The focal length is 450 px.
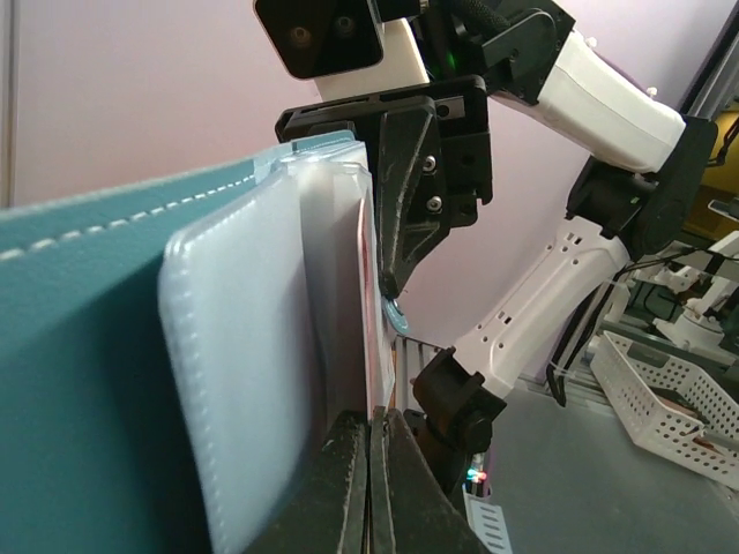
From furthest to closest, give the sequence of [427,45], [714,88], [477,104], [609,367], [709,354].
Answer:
[709,354], [609,367], [714,88], [427,45], [477,104]

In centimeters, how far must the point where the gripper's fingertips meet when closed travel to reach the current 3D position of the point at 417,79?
16.7

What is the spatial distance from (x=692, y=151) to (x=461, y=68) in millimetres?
252

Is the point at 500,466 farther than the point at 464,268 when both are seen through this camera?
No

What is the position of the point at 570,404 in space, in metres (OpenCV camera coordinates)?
(0.353, 0.225, 0.773)

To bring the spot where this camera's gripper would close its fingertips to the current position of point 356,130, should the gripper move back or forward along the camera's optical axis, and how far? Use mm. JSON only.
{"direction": "forward", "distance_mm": 101}

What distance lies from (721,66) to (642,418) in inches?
20.52

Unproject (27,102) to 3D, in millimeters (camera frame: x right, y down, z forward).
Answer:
(-534, -271, 706)

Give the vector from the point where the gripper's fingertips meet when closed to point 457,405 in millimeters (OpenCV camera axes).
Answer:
(89, 95, 346)

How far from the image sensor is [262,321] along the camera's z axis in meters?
0.072

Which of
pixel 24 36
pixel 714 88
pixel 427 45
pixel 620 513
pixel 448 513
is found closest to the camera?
pixel 448 513

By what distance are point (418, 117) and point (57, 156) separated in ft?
2.530

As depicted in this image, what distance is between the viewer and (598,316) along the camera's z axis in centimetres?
75.1

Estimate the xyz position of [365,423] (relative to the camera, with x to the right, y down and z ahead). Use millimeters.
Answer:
(0, 29, 86)

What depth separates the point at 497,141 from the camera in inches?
26.87

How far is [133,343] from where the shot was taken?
54mm

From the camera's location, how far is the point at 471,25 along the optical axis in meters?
0.260

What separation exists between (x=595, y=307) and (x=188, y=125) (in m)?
0.717

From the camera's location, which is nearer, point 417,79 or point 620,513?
point 417,79

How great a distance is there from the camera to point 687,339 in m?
1.201

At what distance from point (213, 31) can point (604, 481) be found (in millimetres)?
840

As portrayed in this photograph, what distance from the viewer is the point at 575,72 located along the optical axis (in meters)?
0.310

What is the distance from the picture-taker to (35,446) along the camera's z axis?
1.74 inches

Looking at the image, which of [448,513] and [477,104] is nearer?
[448,513]

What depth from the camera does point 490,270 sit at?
75.9 centimetres

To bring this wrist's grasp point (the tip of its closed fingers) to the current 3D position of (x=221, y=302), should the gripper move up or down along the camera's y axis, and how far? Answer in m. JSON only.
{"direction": "up", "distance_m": 0.030}

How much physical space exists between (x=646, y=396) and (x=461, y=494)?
411 millimetres
